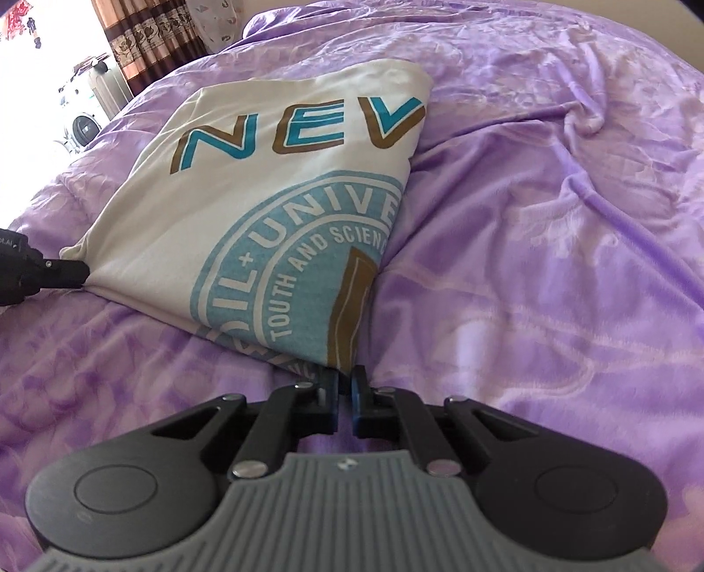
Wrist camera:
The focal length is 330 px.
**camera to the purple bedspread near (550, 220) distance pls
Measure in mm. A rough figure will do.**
158mm

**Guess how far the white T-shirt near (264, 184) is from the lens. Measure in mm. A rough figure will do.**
185mm

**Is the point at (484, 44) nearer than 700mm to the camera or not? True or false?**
true

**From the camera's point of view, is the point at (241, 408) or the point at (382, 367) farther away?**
the point at (382, 367)

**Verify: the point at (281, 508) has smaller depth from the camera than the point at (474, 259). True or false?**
true

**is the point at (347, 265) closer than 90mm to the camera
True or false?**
false

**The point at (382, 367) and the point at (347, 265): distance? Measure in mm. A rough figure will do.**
45mm

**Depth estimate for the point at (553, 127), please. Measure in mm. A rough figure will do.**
224mm

